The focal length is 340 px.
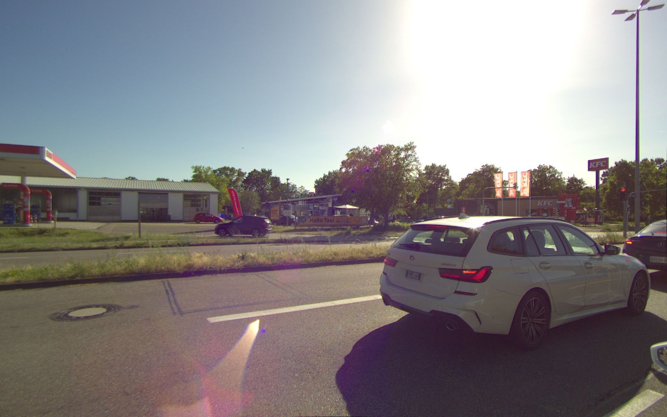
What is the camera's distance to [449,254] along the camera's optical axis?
3.67m

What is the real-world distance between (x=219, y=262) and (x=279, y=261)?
5.08 ft

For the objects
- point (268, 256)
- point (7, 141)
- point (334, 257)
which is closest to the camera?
point (268, 256)

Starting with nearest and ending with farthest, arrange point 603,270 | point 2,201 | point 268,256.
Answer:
1. point 603,270
2. point 268,256
3. point 2,201

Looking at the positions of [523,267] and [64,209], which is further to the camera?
[64,209]

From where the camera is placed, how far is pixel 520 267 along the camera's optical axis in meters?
3.80

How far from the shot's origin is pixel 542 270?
396cm

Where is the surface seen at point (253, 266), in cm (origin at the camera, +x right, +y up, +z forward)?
(-209, -135, 867)

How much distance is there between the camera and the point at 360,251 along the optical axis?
10.7m

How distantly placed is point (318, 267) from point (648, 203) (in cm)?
8156

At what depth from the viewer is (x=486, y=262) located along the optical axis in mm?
3585

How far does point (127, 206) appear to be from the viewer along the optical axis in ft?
161

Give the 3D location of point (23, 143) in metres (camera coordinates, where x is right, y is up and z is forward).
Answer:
(-23.49, 4.86, 25.73)

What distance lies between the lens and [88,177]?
2100 inches

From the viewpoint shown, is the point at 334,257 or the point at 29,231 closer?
the point at 334,257

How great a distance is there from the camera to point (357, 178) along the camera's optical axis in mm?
31091

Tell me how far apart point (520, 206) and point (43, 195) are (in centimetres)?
8373

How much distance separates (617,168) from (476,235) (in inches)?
2878

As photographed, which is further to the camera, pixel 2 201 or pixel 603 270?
pixel 2 201

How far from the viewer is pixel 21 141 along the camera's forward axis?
25.6 metres

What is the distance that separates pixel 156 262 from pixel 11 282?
2448mm

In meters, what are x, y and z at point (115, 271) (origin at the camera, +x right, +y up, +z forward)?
(-4.72, -1.24, 7.33)

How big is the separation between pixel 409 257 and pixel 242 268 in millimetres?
5530
